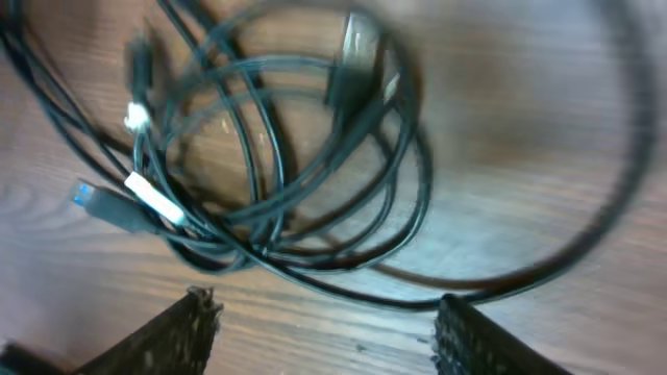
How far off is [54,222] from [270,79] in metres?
0.223

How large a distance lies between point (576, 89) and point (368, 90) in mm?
70

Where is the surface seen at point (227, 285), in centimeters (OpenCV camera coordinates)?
(-6.2, 6.1, 20.4)

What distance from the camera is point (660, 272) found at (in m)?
0.118

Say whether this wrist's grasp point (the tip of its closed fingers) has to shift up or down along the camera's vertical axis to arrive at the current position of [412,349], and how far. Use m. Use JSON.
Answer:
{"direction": "down", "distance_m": 0.048}

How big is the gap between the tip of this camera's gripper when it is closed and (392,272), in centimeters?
7.0

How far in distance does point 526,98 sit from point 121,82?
7.60 inches

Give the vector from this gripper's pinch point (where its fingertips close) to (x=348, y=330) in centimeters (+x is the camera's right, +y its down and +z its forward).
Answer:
(1.0, 4.3, 8.6)

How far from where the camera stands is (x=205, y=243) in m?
0.188

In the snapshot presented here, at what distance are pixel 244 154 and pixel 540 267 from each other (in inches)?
5.44

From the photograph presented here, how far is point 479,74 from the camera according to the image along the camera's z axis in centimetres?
11.8

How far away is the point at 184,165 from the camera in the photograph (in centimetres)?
18.3

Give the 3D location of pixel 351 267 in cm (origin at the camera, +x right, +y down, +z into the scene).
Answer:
(1.0, 3.9, 16.4)

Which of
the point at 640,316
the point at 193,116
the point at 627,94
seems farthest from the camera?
the point at 193,116

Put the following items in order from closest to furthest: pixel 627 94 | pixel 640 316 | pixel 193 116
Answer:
pixel 627 94 → pixel 640 316 → pixel 193 116

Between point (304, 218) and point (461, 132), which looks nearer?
point (461, 132)

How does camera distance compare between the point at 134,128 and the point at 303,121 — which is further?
the point at 134,128

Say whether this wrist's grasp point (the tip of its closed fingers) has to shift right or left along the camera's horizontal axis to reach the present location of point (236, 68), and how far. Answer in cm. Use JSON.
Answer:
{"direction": "left", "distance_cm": 4.2}

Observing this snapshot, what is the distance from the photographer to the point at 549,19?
10.5 cm

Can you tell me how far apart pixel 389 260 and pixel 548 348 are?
0.076 metres

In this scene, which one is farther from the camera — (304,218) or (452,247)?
(304,218)

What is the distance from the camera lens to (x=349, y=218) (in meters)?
0.157

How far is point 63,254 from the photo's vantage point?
0.264m

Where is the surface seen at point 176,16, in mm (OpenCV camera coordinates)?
(-71, -78, 154)

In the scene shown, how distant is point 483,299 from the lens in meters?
0.145

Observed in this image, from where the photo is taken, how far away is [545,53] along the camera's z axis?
109mm
